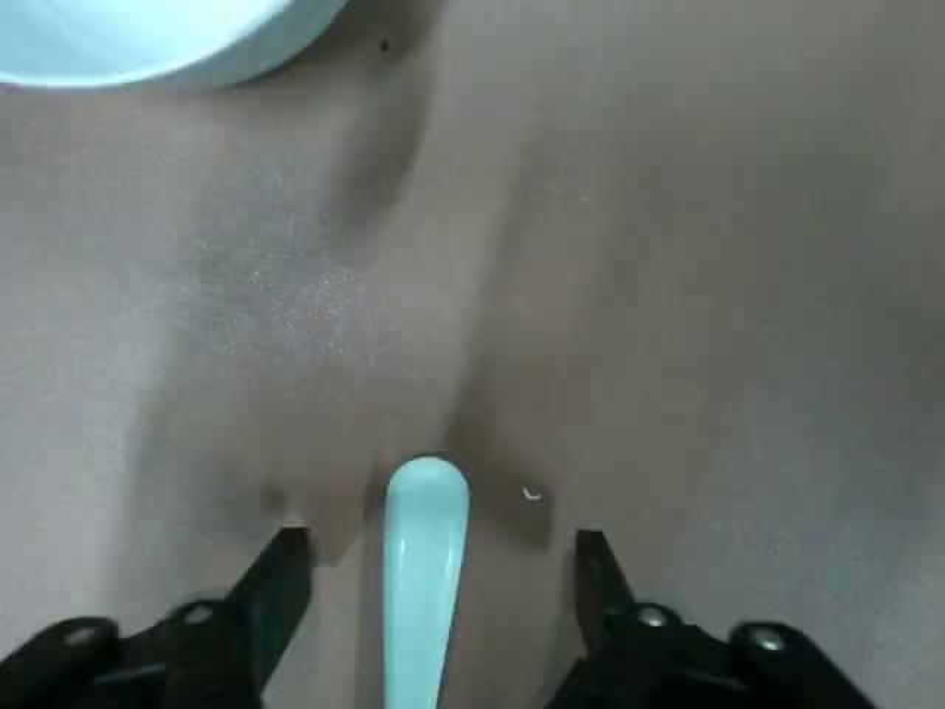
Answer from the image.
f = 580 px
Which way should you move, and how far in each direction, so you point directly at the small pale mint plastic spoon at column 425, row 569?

4 mm left / 3 mm down

